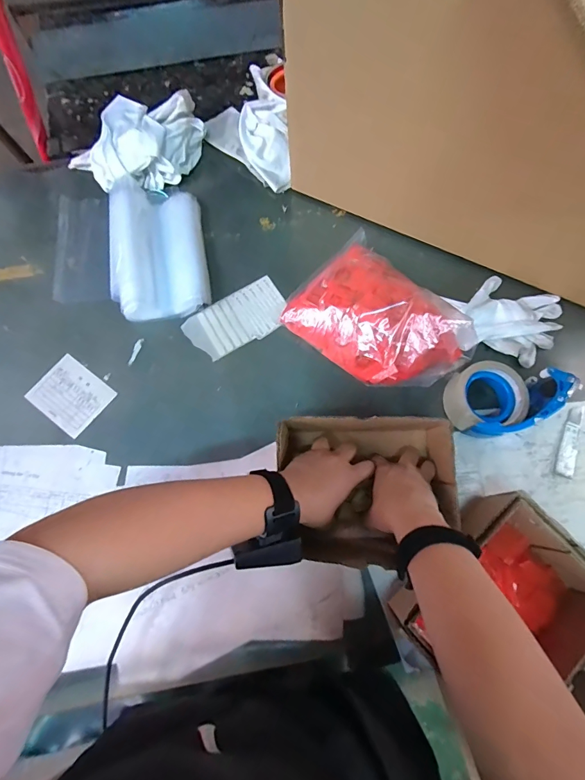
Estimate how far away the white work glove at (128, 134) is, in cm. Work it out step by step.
Edge pixels: (70, 160), (199, 159)
Physical size ≈ 21.2 cm
Size in pixels = √((199 − 70)² + (160 − 159)²) = 129 px
Focal length ≈ 370 px
Distance from the camera = focal length × physical size / size in pixels = 370 × 21.2 / 129 = 60.8 cm
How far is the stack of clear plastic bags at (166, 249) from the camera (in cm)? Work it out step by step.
Edge pixels: (130, 177), (130, 321)
Physical size ≈ 22.6 cm
Size in pixels = 321 − 177 = 144 px
Distance from the camera = focal length × physical size / size in pixels = 370 × 22.6 / 144 = 58.1 cm
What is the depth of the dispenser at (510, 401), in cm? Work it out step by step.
Edge pixels: (444, 389), (567, 403)
Physical size ≈ 17.0 cm
Size in pixels = √((567 − 444)² + (403 − 389)²) = 124 px
Distance from the camera = focal length × physical size / size in pixels = 370 × 17.0 / 124 = 50.7 cm
